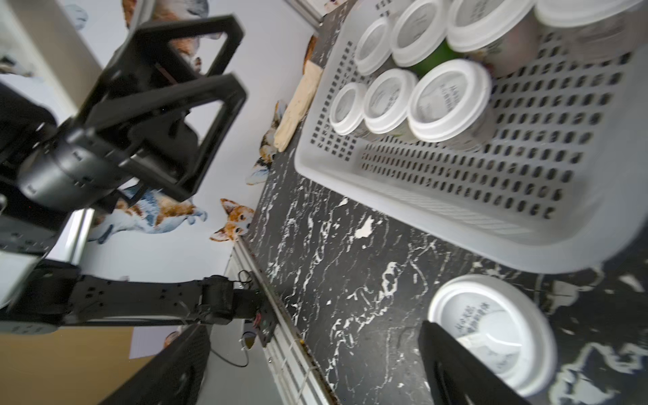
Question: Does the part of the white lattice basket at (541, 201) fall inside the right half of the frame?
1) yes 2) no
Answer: 1

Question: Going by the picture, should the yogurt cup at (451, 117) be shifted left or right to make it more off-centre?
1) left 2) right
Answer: 2

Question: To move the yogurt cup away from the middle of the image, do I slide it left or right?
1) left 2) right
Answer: 2

